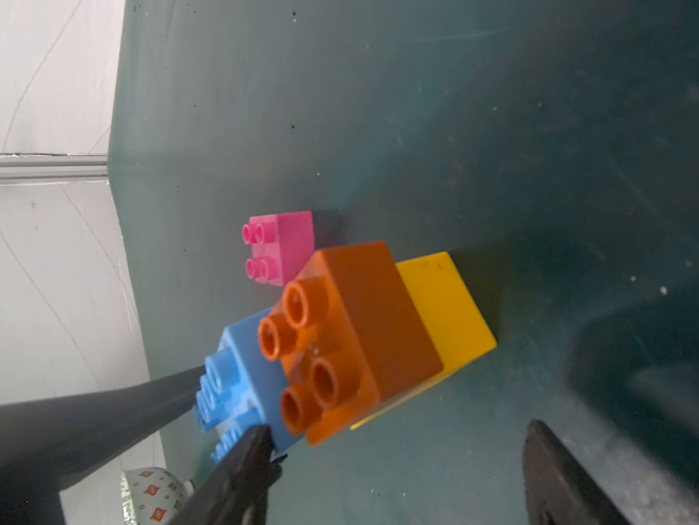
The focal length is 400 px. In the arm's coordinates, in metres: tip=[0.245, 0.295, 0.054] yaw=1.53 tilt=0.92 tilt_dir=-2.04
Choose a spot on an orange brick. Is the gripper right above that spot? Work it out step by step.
Orange brick: pixel (342, 332)
Where the gripper would land: (499, 385)
Error right in the picture ≈ 0.002 m
Error up in the picture ≈ 0.031 m
Picture right, in the arm's axes = (cos(yaw), sin(yaw)) = (cos(1.53), sin(1.53)) = (0.041, 0.999)
Picture up, in the arm's axes = (-sin(yaw), cos(yaw)) = (-0.999, 0.041)
Move = error right × picture right + error up × picture up = 0.002 × (0.041, 0.999) + 0.031 × (-0.999, 0.041) = (-0.031, 0.003) m
Target = tip + move = (0.245, 0.295) + (-0.031, 0.003) = (0.214, 0.298) m
Distance to move = √((-0.031)² + 0.003²) = 0.031 m
Lined up (within 0.02 m)? 0.031 ≥ 0.02, so no
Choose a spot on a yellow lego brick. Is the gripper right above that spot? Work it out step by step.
Yellow lego brick: pixel (462, 336)
Where the gripper would land: (499, 385)
Error right in the picture ≈ -0.005 m
Error up in the picture ≈ 0.017 m
Picture right, in the arm's axes = (cos(yaw), sin(yaw)) = (cos(1.53), sin(1.53)) = (0.041, 0.999)
Picture up, in the arm's axes = (-sin(yaw), cos(yaw)) = (-0.999, 0.041)
Move = error right × picture right + error up × picture up = -0.005 × (0.041, 0.999) + 0.017 × (-0.999, 0.041) = (-0.017, -0.004) m
Target = tip + move = (0.245, 0.295) + (-0.017, -0.004) = (0.228, 0.291) m
Distance to move = √((-0.017)² + (-0.004)²) = 0.017 m
Lined up (within 0.02 m)? 0.017 < 0.02, so yes
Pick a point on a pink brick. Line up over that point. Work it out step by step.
Pink brick: pixel (278, 234)
Where the gripper would land: (499, 385)
Error right in the picture ≈ -0.107 m
Error up in the picture ≈ 0.032 m
Picture right, in the arm's axes = (cos(yaw), sin(yaw)) = (cos(1.53), sin(1.53)) = (0.041, 0.999)
Picture up, in the arm's axes = (-sin(yaw), cos(yaw)) = (-0.999, 0.041)
Move = error right × picture right + error up × picture up = -0.107 × (0.041, 0.999) + 0.032 × (-0.999, 0.041) = (-0.036, -0.106) m
Target = tip + move = (0.245, 0.295) + (-0.036, -0.106) = (0.209, 0.189) m
Distance to move = √((-0.036)² + (-0.106)²) = 0.112 m
Lined up to begin with (within 0.02 m)? 0.112 ≥ 0.02, so no
